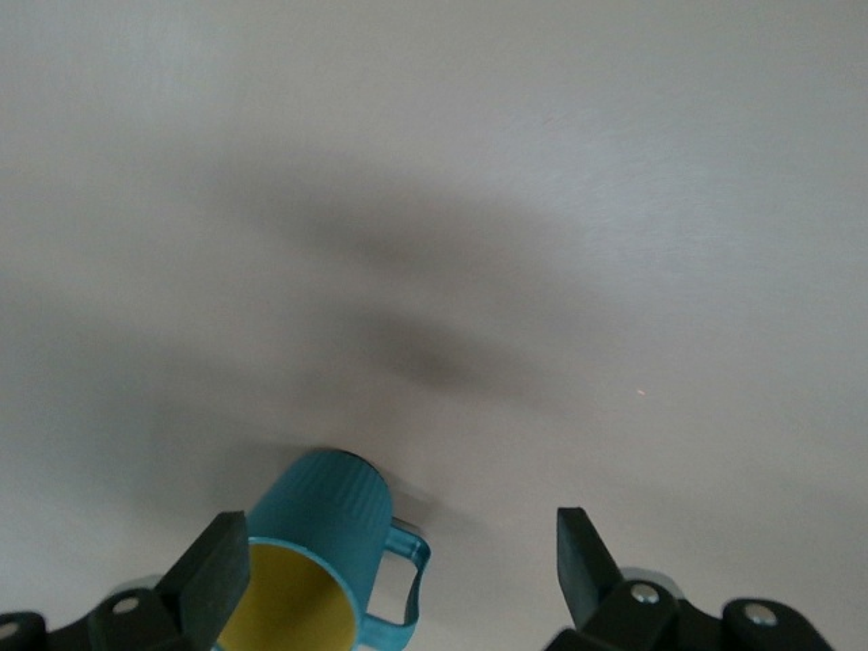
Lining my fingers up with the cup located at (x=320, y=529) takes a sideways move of 4 centimeters left.
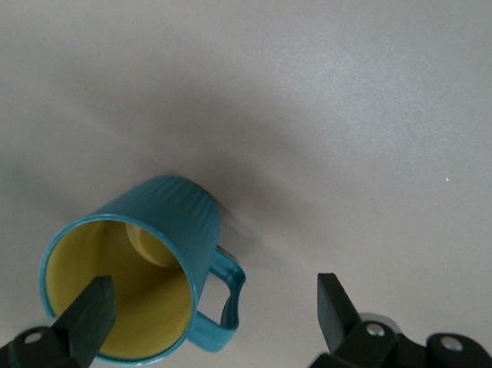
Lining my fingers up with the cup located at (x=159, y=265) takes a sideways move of 5 centimeters left.
